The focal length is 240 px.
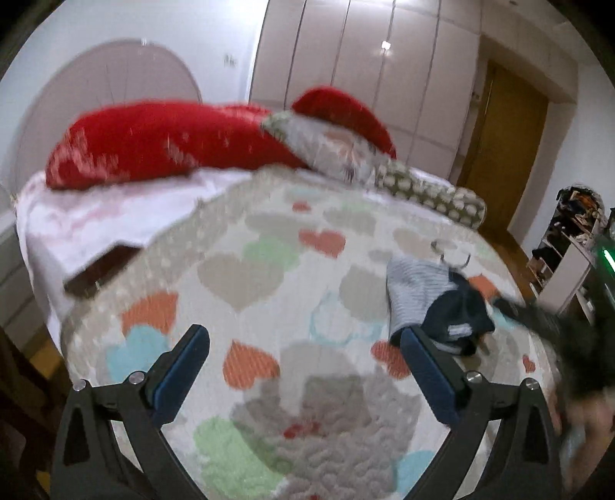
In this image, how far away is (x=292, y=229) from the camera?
18.34 inches

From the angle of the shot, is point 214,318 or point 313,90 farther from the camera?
point 313,90

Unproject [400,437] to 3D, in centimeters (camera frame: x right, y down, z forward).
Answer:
(9.7, 18.2, 17.4)

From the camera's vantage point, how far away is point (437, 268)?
33.5 centimetres

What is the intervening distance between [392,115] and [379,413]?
2.23m

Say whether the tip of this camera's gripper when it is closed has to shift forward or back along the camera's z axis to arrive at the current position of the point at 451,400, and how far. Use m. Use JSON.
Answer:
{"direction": "back", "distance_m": 0.071}

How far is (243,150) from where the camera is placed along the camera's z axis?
66.1 centimetres

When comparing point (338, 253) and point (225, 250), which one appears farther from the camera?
point (338, 253)

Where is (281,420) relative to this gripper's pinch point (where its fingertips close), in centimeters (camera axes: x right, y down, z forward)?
(-2.2, 11.7, 5.2)

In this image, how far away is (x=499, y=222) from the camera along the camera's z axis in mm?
2271

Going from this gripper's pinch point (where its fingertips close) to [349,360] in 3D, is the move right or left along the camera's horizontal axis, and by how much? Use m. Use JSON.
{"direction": "right", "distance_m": 0.052}

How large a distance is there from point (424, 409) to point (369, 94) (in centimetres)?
226.1

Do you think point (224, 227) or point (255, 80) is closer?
point (224, 227)

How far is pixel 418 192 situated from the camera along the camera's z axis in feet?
2.28

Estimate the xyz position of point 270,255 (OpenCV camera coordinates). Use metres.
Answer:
(-0.057, -0.005, 0.388)

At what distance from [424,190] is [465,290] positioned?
496mm

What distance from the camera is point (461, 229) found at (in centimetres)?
62.8

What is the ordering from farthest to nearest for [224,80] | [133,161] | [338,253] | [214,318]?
[224,80], [133,161], [338,253], [214,318]

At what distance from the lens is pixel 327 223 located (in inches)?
19.83

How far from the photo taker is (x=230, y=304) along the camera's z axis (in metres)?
0.29

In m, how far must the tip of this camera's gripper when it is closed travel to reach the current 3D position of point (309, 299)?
0.19

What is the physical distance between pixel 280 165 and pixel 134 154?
46.4cm

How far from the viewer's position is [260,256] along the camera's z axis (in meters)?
0.38

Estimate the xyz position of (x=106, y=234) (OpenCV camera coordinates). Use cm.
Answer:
(-40.5, -5.0, 35.4)

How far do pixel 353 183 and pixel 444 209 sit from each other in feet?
1.06

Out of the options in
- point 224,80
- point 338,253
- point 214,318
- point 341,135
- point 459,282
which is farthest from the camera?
point 224,80

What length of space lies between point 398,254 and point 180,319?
40.6cm
